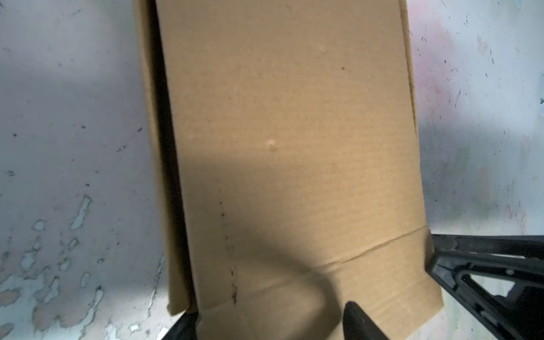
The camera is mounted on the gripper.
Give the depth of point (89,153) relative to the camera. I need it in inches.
Point (89,153) sits about 4.5 inches away.
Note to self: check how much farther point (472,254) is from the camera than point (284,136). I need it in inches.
Roughly 1.1 inches farther from the camera.
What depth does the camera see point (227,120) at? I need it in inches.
About 3.2 inches from the camera.
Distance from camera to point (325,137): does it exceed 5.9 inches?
Nope
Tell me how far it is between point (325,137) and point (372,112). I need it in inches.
1.4 inches
